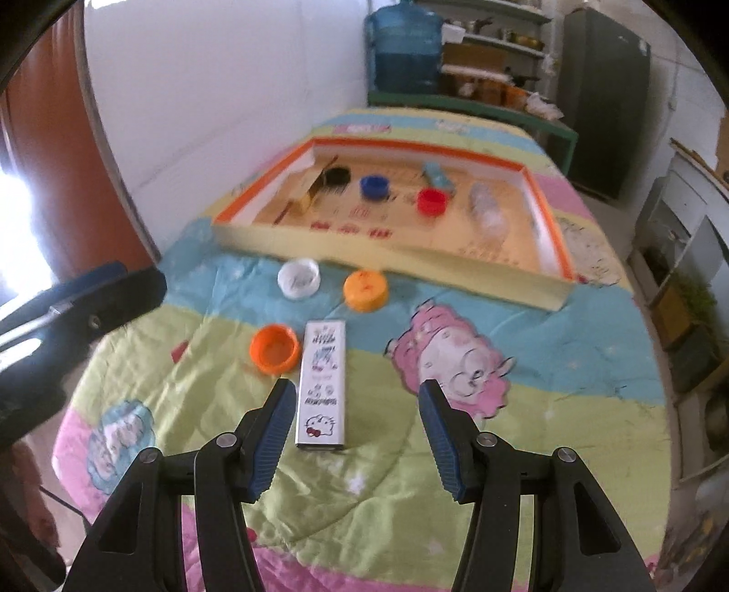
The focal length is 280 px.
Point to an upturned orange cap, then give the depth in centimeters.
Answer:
[274, 349], 16.9 centimeters

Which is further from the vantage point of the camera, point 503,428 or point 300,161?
point 300,161

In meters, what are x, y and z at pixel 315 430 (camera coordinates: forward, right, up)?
(0.130, -0.022, -0.059)

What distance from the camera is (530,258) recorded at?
0.700 ft

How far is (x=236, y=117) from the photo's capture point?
29.8 centimetres

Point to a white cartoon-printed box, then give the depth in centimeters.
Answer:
[322, 387], 14.5 centimeters

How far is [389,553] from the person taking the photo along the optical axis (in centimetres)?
9.7

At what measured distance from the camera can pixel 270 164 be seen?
1.234 ft

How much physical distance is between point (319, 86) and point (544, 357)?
26.15 inches

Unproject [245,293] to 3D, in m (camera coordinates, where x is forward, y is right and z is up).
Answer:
(0.201, -0.086, 0.014)

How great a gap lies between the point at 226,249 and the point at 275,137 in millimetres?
295

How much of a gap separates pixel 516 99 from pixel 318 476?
121.2cm

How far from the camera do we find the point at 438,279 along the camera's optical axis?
0.634 ft

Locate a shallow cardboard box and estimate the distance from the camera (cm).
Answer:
[387, 257], 19.2 cm

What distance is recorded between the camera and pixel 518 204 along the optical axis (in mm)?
268

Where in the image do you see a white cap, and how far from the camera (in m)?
[299,278], 0.206 m

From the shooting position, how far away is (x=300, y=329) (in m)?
0.181

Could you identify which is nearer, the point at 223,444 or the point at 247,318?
the point at 223,444

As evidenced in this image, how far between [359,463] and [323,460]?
18 mm

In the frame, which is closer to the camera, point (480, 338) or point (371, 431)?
point (371, 431)

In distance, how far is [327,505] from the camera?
11.4 cm
